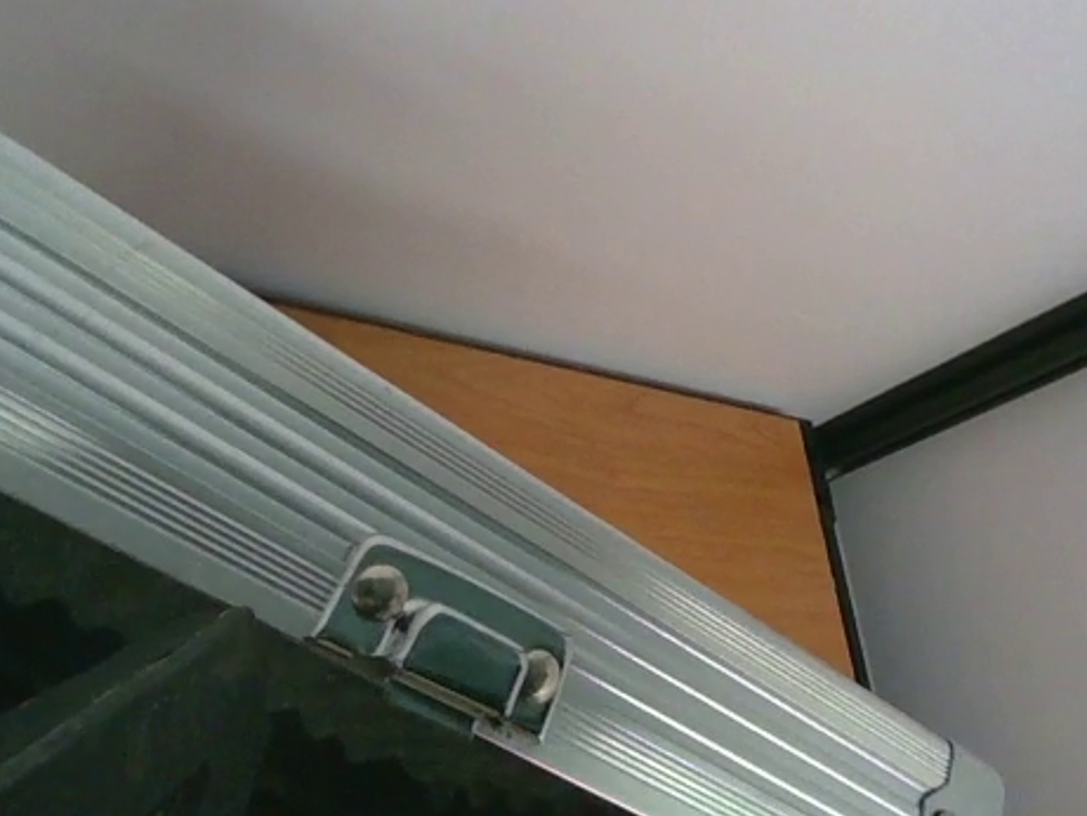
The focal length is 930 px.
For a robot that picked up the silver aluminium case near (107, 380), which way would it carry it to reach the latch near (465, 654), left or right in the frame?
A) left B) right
B)
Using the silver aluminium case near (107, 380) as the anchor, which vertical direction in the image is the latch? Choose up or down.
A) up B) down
B)
